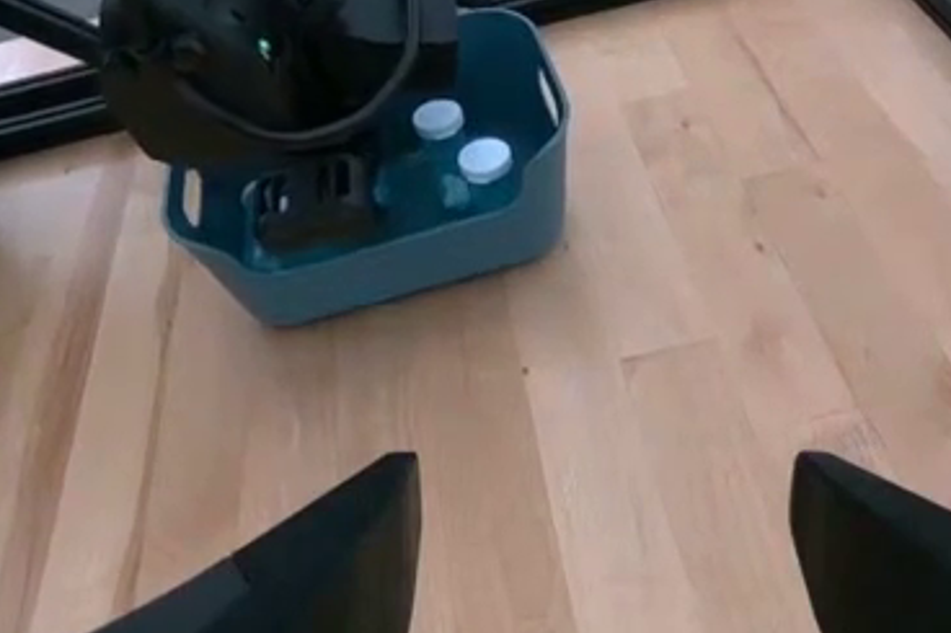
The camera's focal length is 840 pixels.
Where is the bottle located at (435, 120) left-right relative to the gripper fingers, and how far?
Left: 58 mm.
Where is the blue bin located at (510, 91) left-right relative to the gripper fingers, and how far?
Left: 19 mm.
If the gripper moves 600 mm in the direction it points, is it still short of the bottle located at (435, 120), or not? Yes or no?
No.
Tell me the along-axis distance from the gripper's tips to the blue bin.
About 412 mm.
